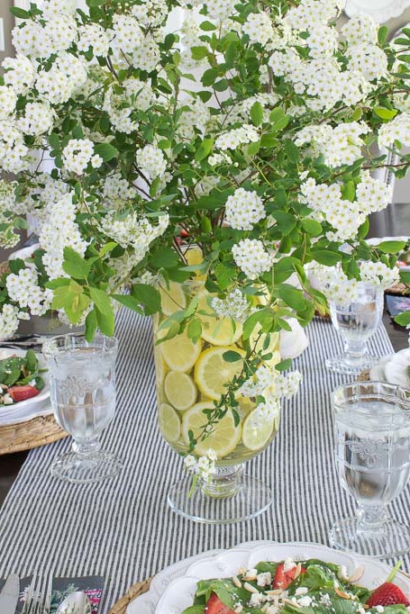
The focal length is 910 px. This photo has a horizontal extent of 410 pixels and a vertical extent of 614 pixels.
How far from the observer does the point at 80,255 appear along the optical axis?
0.80m

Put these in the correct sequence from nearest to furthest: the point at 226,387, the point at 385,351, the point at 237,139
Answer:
the point at 237,139, the point at 226,387, the point at 385,351

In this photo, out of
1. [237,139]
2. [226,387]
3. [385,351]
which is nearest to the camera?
[237,139]

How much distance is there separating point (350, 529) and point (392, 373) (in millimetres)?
371

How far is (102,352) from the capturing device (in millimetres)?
1161

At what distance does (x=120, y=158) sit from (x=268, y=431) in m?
0.37

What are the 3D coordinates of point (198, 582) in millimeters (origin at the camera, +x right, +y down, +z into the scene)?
(-6, 251, 837)

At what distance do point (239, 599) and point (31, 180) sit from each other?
19.7 inches

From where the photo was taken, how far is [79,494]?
113 centimetres

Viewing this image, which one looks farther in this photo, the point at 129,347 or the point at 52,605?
the point at 129,347

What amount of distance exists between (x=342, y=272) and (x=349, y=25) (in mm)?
263

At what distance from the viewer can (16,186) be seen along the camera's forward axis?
102 centimetres

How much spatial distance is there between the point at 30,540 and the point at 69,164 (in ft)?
1.42

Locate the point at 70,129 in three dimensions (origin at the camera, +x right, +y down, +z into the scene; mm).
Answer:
(-144, -190, 965)

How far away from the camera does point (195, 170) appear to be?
909 millimetres

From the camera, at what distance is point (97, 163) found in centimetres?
87

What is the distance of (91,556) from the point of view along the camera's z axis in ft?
3.28

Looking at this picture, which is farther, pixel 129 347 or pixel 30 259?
pixel 129 347

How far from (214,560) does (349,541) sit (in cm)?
20

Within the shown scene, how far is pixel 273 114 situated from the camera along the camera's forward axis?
857 millimetres

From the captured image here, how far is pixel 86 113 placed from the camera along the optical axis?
100cm

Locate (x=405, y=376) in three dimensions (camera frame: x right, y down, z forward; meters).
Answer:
(0.30, 0.10, 1.35)

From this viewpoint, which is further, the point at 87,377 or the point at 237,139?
the point at 87,377
